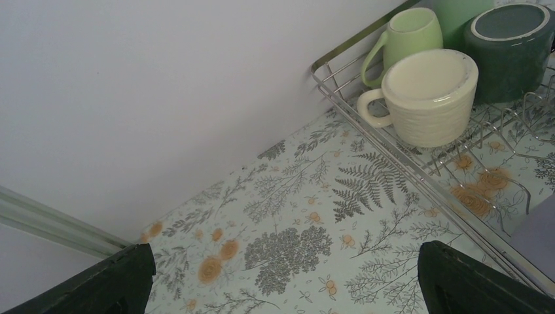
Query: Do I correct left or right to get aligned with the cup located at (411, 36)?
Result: It's right for the cup located at (411, 36).
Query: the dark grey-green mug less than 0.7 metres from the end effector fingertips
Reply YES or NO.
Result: YES.
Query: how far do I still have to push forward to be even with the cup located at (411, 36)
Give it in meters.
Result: The cup located at (411, 36): 0.327 metres.
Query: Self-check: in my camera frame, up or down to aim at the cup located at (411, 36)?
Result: Nudge it up.
